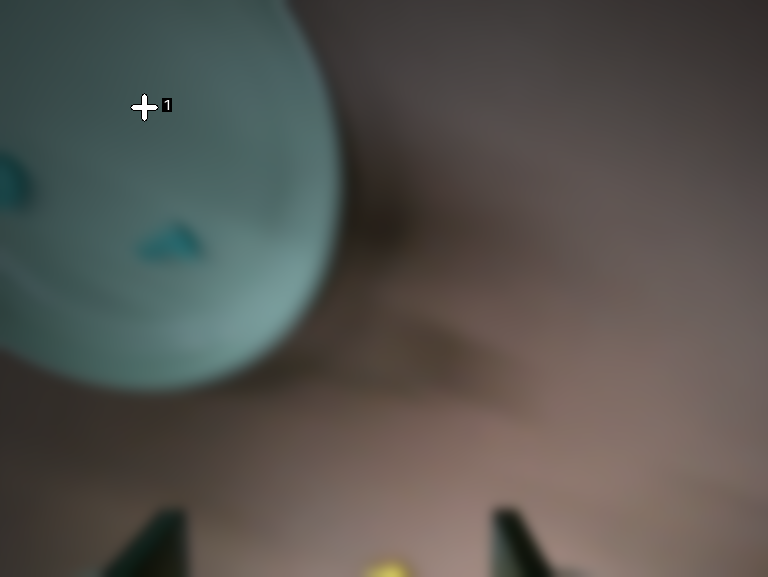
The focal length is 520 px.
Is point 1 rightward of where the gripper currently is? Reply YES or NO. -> NO
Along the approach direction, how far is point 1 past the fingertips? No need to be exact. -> around 2in
